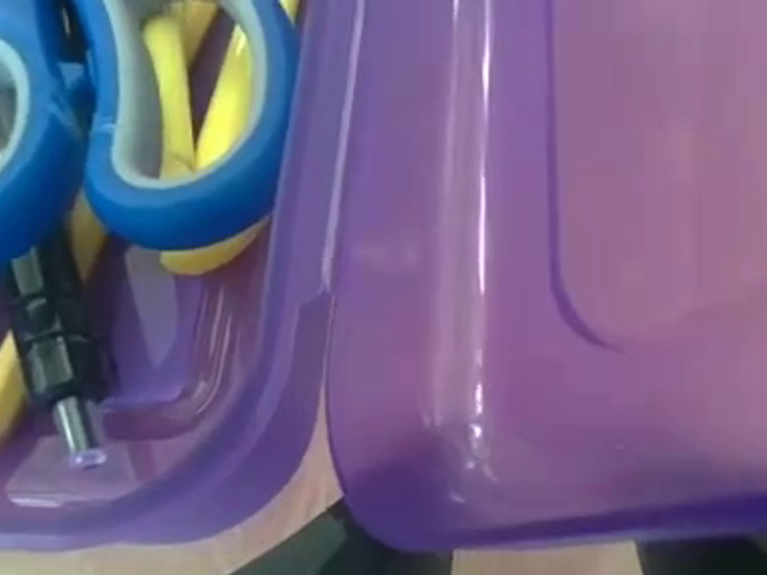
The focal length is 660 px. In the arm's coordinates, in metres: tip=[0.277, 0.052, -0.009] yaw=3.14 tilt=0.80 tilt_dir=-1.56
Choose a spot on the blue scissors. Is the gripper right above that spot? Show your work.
Blue scissors: at (1, 49)
Going straight down, the gripper lands at: (543, 480)
Gap right in the image ≈ -0.104 m
Gap up in the image ≈ 0.079 m
Image right, in the arm's axes = (cos(yaw), sin(yaw)) = (cos(3.14), sin(3.14)) = (-1.000, 0.002)
Image up, in the arm's axes = (-sin(yaw), cos(yaw)) = (-0.002, -1.000)
Move = gap right * image right + gap up * image up = -0.104 * (-1.000, 0.002) + 0.079 * (-0.002, -1.000) = (0.104, -0.079) m
New position = tip + move = (0.277, 0.052) + (0.104, -0.079) = (0.381, -0.027) m
Distance to move = sqrt(0.104^2 + (-0.079)^2) = 0.131 m
Lined up (within 0.02 m)? 0.131 >= 0.02, so no
